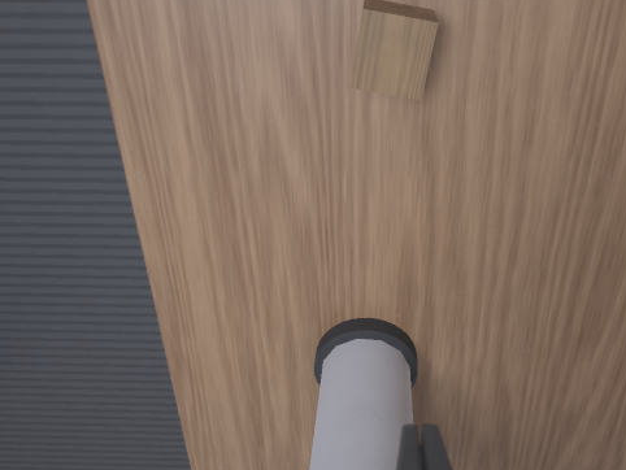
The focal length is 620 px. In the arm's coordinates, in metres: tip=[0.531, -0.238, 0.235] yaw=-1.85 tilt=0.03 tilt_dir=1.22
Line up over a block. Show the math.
Block: pixel (394, 48)
Where the gripper would land: (396, 60)
Gap right in the image ≈ -0.001 m
Gap up in the image ≈ 0.007 m
Image right, in the arm's axes = (cos(yaw), sin(yaw)) = (cos(-1.85), sin(-1.85)) = (-0.276, -0.961)
Image up, in the arm's axes = (-sin(yaw), cos(yaw)) = (0.961, -0.276)
Move = gap right × image right + gap up × image up = -0.001 × (-0.276, -0.961) + 0.007 × (0.961, -0.276) = (0.007, -0.001) m
Goal = tip + move = (0.531, -0.238) + (0.007, -0.001) = (0.538, -0.239) m
Length of the move = √(0.007² + (-0.001)²) = 0.007 m
Lined up already (within 0.02 m)? 0.007 < 0.02, so yes
